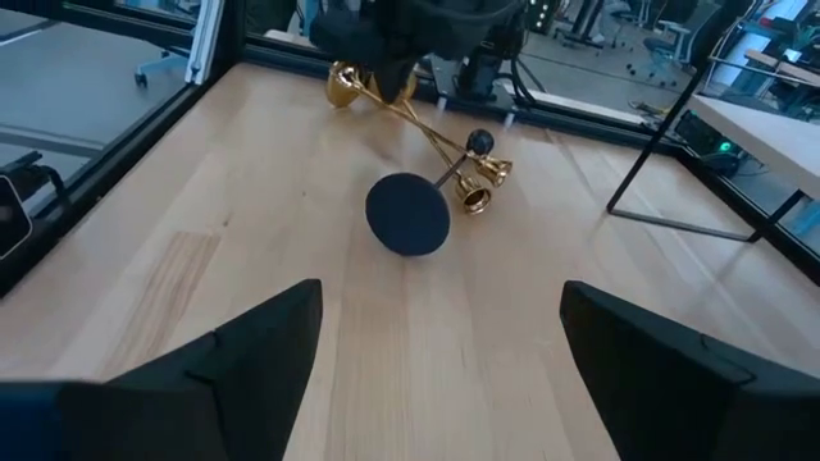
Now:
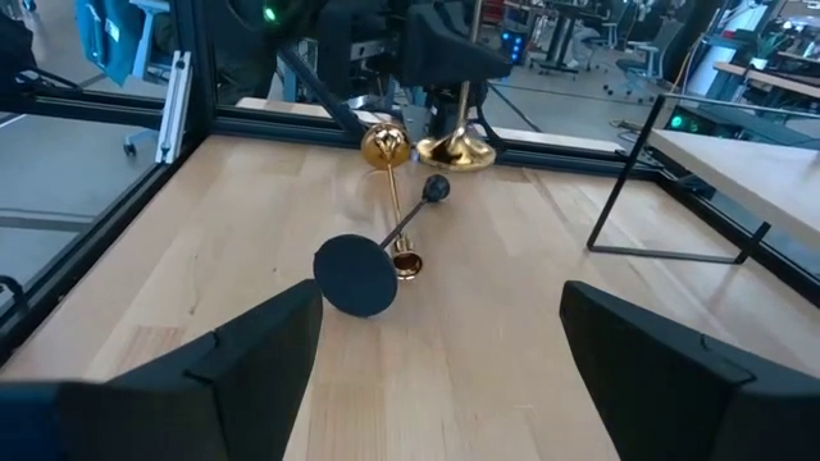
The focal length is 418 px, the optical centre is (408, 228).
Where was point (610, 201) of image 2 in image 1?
[634, 169]
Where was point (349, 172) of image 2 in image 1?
[374, 112]
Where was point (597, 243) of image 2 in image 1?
[616, 207]
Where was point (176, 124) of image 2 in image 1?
[207, 46]
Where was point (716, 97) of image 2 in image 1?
[741, 89]
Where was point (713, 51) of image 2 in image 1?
[746, 38]
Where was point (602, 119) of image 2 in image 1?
[622, 99]
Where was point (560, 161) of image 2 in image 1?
[585, 127]
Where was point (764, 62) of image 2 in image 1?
[797, 54]
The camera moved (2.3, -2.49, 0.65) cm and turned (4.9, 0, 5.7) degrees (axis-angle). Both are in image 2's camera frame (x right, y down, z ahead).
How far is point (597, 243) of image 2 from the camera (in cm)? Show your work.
Same point in image 1: (616, 207)
Lens distortion: small
With the camera's turn undone = (616, 207) rotated by (-4.9, 0, -5.7) degrees = (614, 222)
Shift in y = 222 − 243 = -21 px
Pixels from centre = 222 − 228 = -6 px
Depth = (focal length × move down − pixels from centre × move ahead) ÷ shift = (418 × (-2.49) − (-6) × 0.65) ÷ (-21) = (-1040.82 − (-3.9)) ÷ (-21) = -1036.92 ÷ (-21) = 49.4 cm
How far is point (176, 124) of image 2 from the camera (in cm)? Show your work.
Same point in image 1: (207, 46)
Lens distortion: small
With the camera's turn undone = (207, 46) rotated by (-4.9, 0, -5.7) degrees = (198, 107)
Shift in x = 198 − 176 = 22 px
Pixels from centre = 198 − 408 = -210 px
Depth = (focal length × move right − pixels from centre × move ahead) ÷ shift = (418 × 2.3 − (-210) × 0.65) ÷ 22 = (961.4 − (-136.5)) ÷ 22 = 1097.9 ÷ 22 = 49.9 cm
